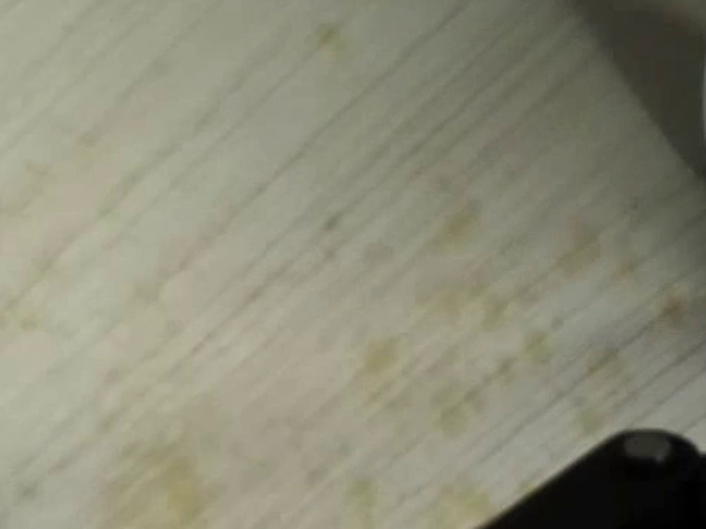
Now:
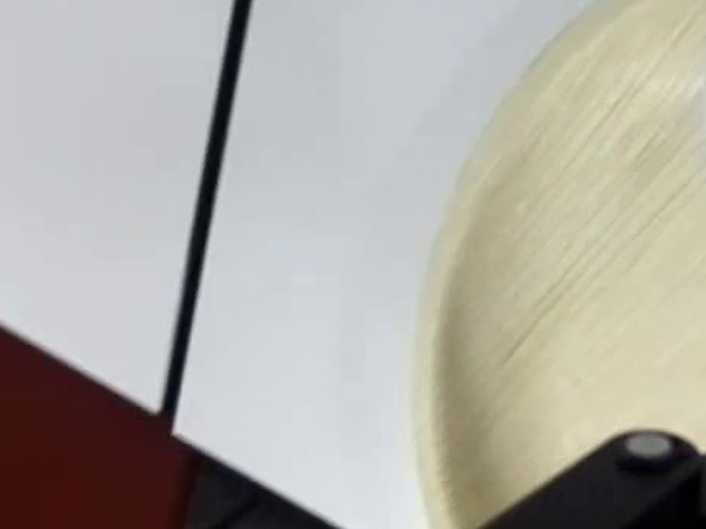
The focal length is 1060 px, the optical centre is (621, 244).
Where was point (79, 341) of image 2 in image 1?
out of view
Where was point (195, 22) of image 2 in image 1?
out of view
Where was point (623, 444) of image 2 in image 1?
on the gripper
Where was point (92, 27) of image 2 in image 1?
out of view
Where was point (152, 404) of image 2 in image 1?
out of view
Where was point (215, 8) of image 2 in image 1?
out of view
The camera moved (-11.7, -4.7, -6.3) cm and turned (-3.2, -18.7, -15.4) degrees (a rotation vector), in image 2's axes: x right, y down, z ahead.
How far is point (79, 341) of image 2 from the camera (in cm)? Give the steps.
Match in image 1: out of view, so can't triangulate
Depth by eye ≈ 39.9 cm
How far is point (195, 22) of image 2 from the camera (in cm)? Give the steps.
Match in image 1: out of view, so can't triangulate
Depth by eye ≈ 35.7 cm
